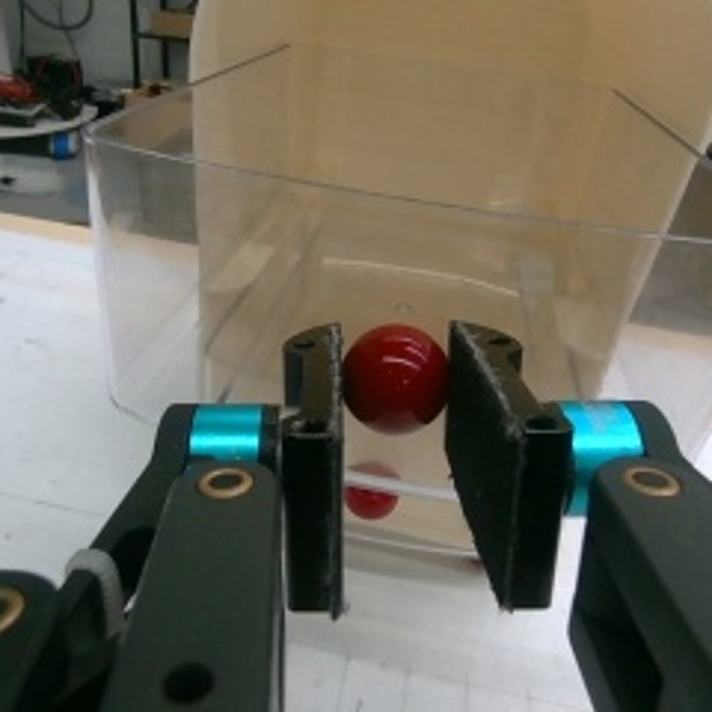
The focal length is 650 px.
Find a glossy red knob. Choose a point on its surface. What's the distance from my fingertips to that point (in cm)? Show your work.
Where the fingertips would meet: pixel (379, 393), depth ≈ 11.2 cm
Glossy red knob: pixel (390, 375), depth ≈ 10.5 cm
Ahead = object depth − fingertip depth = 10.5 − 11.2 = -0.7 cm
Right of the fingertips ≈ 0.1 cm
Down from the fingertips ≈ -0.3 cm
Distance = √(ahead² + right² + down²) = √((-0.7)² + 0.1² + (-0.3)²) = 0.8 cm
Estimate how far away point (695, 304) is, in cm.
9.8
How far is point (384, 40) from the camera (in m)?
0.269
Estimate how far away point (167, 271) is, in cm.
12.5
